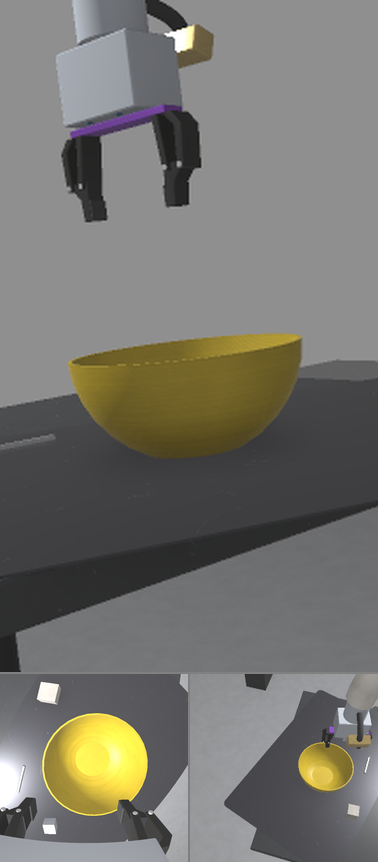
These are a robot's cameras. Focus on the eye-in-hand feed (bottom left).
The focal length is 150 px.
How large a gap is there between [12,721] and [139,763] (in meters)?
0.285

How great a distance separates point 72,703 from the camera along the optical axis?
29.1cm

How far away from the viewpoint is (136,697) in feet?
0.984

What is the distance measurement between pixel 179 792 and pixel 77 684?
4.218 ft

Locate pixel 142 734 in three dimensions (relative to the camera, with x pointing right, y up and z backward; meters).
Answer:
(0.113, 0.077, -0.325)

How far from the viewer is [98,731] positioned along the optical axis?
296 millimetres

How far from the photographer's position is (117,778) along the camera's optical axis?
0.326 m

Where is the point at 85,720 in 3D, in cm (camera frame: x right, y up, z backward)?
(-1.4, 8.4, -25.2)

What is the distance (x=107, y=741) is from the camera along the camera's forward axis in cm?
31.4

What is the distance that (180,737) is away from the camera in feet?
1.105

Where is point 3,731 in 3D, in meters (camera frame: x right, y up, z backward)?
(-0.206, 0.085, -0.290)

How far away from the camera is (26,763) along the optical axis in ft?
1.036

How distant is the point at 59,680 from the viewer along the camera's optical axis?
27.3cm

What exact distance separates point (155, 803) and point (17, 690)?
449mm

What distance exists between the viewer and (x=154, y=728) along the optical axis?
32.4cm
